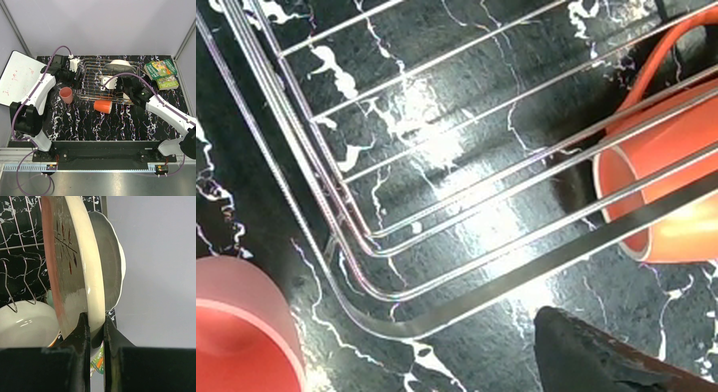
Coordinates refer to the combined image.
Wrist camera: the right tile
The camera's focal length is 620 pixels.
Depth-wise, which is further back, the surface at (626,122) or the surface at (225,287)? Answer: The more distant is the surface at (626,122).
Depth-wise, which is further back, the surface at (589,61) or the surface at (683,171)? Answer: The more distant is the surface at (589,61).
Please report the distance between the lens and the dish rack seen at (376,302). Roughly is fine. Answer: About 31 cm from the camera.
Could you work out the distance between the surface at (589,61) and the dish rack seen at (376,302)? Roughly is fine. Answer: Just about 16 cm.
distance from camera to the surface at (540,220)? Roughly is fine. Answer: Close to 32 cm.
